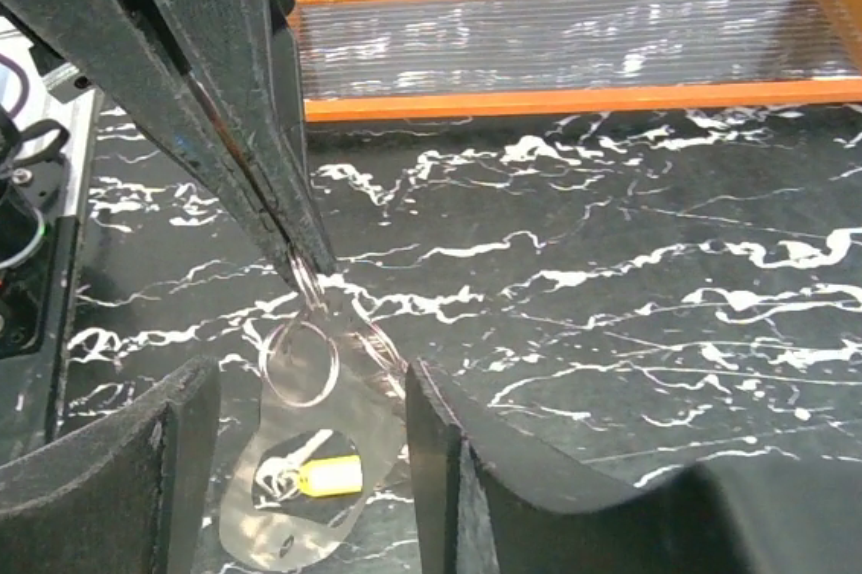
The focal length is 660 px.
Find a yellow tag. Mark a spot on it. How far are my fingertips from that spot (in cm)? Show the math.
Where the fingertips would meet: pixel (308, 369), depth ≈ 14.9 cm
Yellow tag: pixel (331, 475), depth ≈ 38.3 cm
Forward = object depth − fingertip depth = 38.3 − 14.9 = 23.4 cm
Right of the fingertips ≈ 0.0 cm
Down from the fingertips ≈ 8.9 cm
Distance = √(forward² + right² + down²) = √(23.4² + 0.0² + 8.9²) = 25.0 cm
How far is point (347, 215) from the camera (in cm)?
49.9
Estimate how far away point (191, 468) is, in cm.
11.5
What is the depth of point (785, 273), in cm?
43.0
